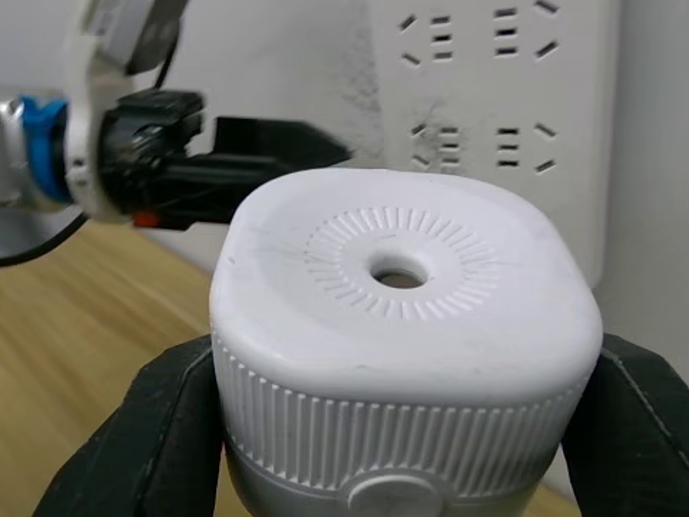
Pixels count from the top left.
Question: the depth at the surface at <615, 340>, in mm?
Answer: Somewhere near 88 mm.

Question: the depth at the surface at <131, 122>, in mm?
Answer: Somewhere near 239 mm.

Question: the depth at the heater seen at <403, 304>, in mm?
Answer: Somewhere near 78 mm.

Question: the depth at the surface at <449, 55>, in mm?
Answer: Somewhere near 216 mm.

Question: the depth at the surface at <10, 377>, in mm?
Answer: Somewhere near 498 mm.

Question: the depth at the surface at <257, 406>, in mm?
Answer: Somewhere near 73 mm.

